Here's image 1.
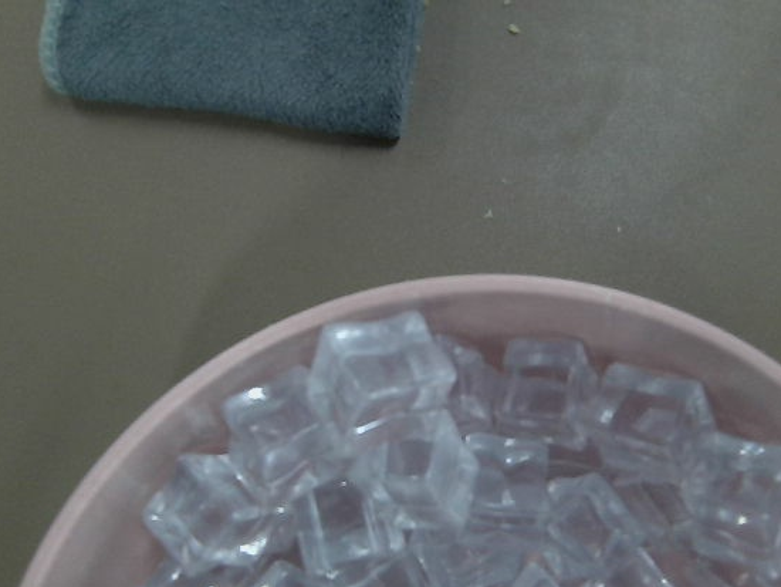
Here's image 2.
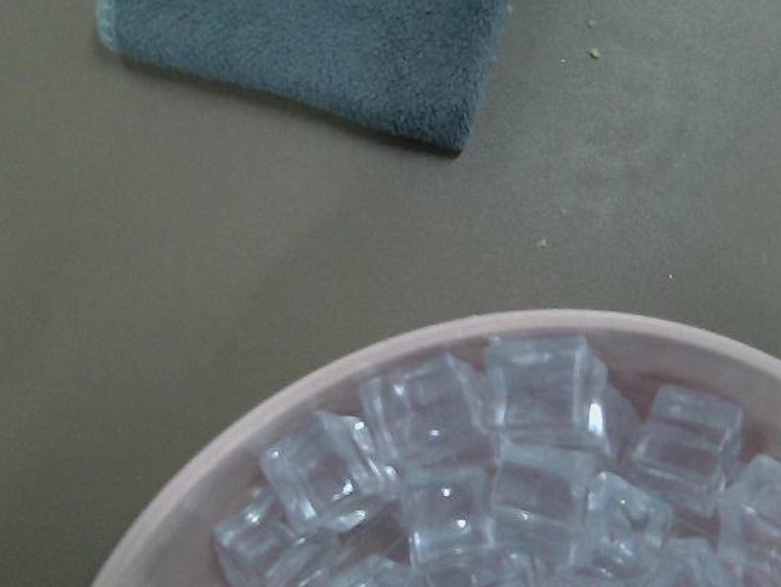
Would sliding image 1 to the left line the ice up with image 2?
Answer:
no
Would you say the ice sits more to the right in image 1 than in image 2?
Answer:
no
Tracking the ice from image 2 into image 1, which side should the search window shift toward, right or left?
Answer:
left
